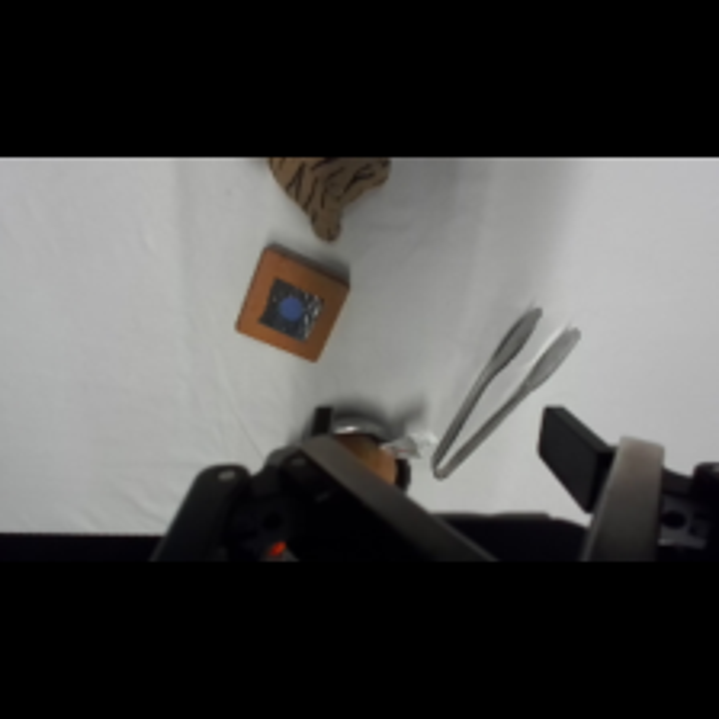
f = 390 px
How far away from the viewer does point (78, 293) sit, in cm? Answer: I'd say 40.7 centimetres.
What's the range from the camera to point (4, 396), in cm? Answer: 44.6 centimetres or so.
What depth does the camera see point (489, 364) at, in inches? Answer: It's about 18.1 inches away.
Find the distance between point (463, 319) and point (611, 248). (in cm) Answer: About 17.2 centimetres, straight-line.
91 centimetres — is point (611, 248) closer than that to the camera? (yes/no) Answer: Yes
